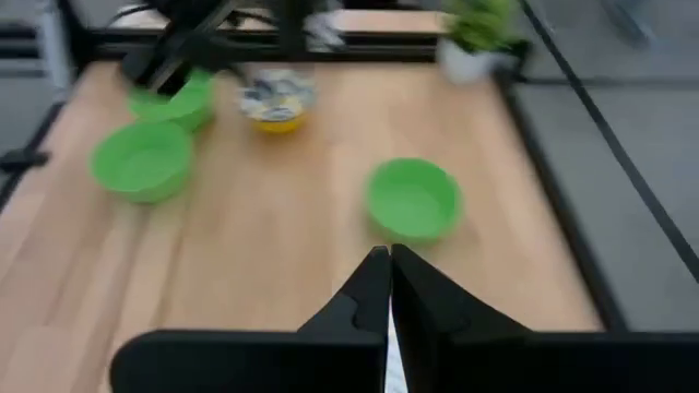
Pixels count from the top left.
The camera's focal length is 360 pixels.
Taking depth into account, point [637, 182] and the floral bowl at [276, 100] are 194.5 cm apart.
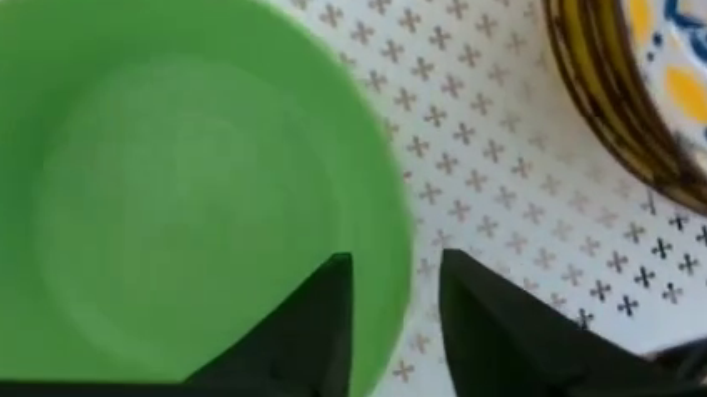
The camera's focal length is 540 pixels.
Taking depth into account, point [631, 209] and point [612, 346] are 11.9 cm apart.
